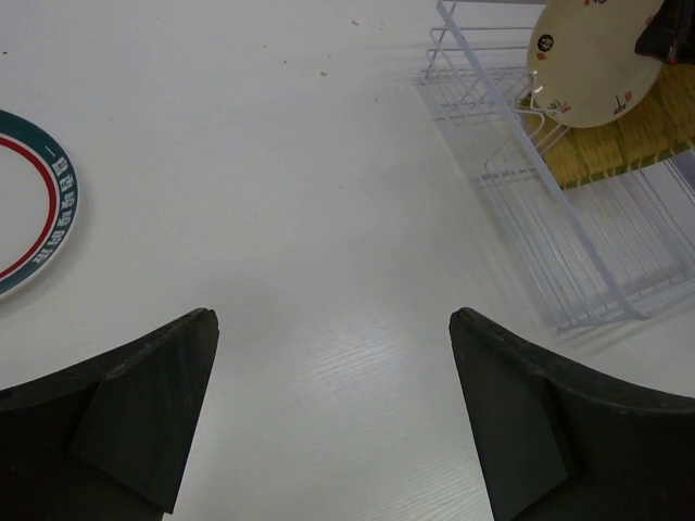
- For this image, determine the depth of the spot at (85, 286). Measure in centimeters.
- 34.0 cm
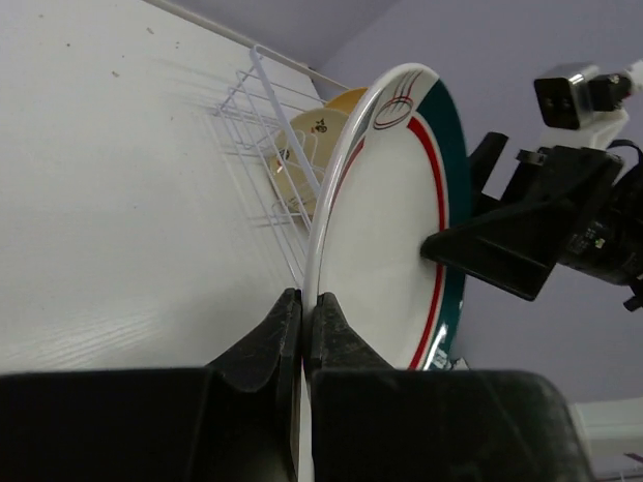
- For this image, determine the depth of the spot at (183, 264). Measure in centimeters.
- 40.2 cm
